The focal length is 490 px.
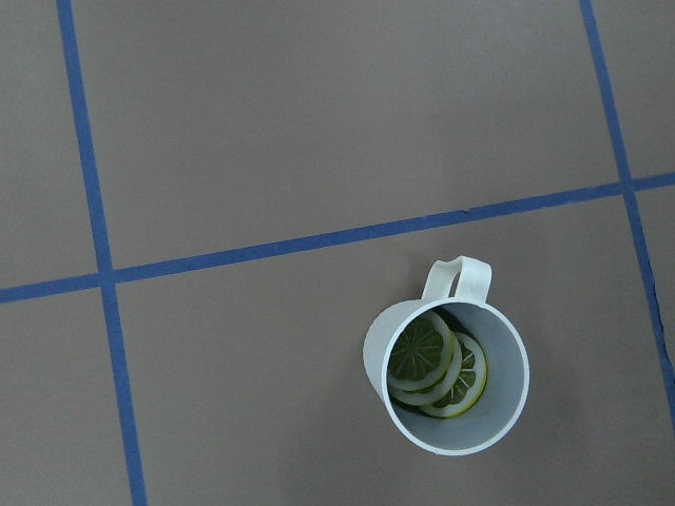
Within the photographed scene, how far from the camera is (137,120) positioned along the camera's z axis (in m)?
0.359

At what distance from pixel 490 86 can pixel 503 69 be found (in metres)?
0.018

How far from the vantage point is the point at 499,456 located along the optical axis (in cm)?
36.5

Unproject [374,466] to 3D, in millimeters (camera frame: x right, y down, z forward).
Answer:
(27, 153, 357)

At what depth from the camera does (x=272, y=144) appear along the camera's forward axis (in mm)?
367

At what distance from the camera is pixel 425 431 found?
297mm

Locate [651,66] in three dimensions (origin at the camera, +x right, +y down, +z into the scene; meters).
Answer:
(0.255, -0.154, 0.398)

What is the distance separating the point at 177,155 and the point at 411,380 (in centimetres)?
23.2

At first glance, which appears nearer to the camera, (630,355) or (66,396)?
(66,396)

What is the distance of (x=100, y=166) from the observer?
355mm

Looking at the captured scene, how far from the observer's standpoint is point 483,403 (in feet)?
1.024

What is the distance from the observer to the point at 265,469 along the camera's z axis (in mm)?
350

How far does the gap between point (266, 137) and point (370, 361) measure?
0.180 metres

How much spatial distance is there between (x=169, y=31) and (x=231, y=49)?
48mm

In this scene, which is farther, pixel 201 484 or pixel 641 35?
pixel 641 35

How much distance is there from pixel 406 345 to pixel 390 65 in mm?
213

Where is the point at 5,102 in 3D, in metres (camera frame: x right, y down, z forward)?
(-0.240, -0.111, 0.352)

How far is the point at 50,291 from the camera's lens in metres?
0.345

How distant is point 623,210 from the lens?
0.387 m

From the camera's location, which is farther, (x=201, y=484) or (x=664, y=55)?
(x=664, y=55)

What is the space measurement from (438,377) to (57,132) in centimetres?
32.0
